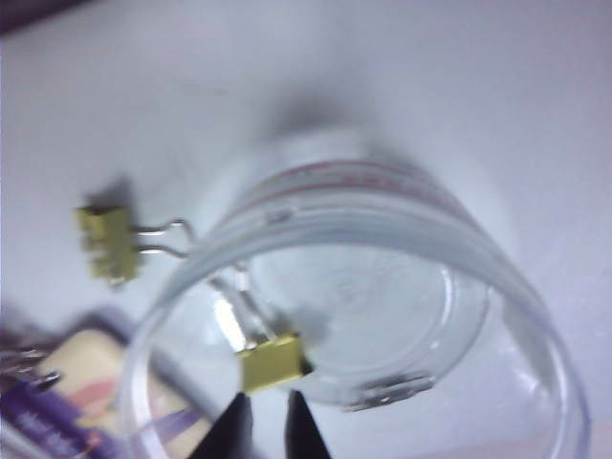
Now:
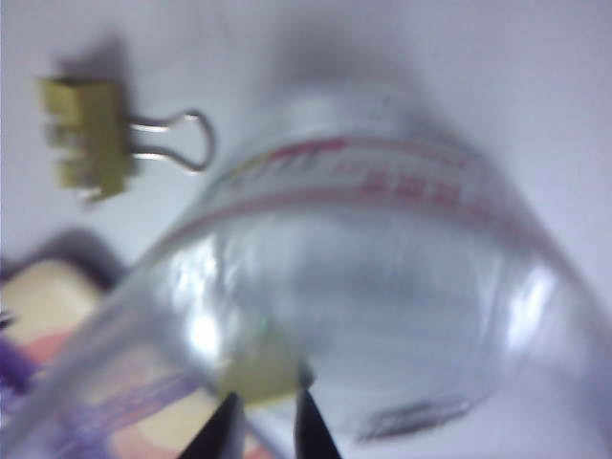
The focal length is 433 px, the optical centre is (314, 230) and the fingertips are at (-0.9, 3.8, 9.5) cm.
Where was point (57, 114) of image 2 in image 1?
[88, 230]
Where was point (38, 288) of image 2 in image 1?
[77, 352]
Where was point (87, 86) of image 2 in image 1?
[108, 213]
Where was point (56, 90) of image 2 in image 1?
[88, 216]
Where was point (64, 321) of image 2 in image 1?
[97, 374]
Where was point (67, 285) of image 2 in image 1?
[99, 347]
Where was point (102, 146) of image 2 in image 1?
[120, 249]
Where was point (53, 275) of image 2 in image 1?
[87, 341]
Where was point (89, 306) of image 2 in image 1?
[115, 361]
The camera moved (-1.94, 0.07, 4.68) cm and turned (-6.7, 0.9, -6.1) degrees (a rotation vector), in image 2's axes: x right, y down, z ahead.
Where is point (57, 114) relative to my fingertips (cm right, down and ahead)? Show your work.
Match in image 1: (88, 230)
Lens distortion: small
With the camera's turn undone = (88, 230) rotated by (6.7, -0.9, 6.1) degrees = (81, 154)
Shift in y = 154 − 114 = 40 px
Pixels from centre = 154 − 230 = -76 px
Depth = (focal length × move down − pixels from centre × move ahead) ÷ shift = (433 × 0.07 − (-76) × 4.68) ÷ 40 = (30.31 − (-355.68)) ÷ 40 = 385.99 ÷ 40 = 9.6 cm
Right of the camera = (x − centre x) × depth ÷ focal length = (57 − 314) × 9.6 ÷ 433 = -5.7 cm
Down from the camera = (y − centre y) × depth ÷ focal length = (114 − 230) × 9.6 ÷ 433 = -2.6 cm
Offset = (right, down, depth) − fingertips = (-5.7, -2.6, 9.6) − (-0.9, 3.8, 9.5) = (-4.8, -6.4, 0.1) cm
If I closed now, would that point be between the fingertips? no
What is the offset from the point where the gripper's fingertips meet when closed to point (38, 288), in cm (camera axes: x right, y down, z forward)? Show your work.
Match in image 1: (77, 352)
Lens distortion: small
With the camera's turn undone = (77, 352) rotated by (6.7, -0.9, 6.1) degrees = (65, 274)
Shift in x = 65 − 38 = 27 px
Pixels from centre = 65 − 314 = -249 px
Depth = (focal length × move right − pixels from centre × move ahead) ÷ shift = (433 × (-1.94) − (-249) × 4.68) ÷ 27 = (-840.02 − (-1165.32)) ÷ 27 = 325.3 ÷ 27 = 12.0 cm
Right of the camera = (x − centre x) × depth ÷ focal length = (38 − 314) × 12.0 ÷ 433 = -7.6 cm
Down from the camera = (y − centre y) × depth ÷ focal length = (288 − 230) × 12.0 ÷ 433 = 1.6 cm
Offset = (right, down, depth) − fingertips = (-7.6, 1.6, 12.0) − (-0.9, 3.8, 9.5) = (-6.7, -2.2, 2.5) cm
If I closed now, would that point be between the fingertips? no
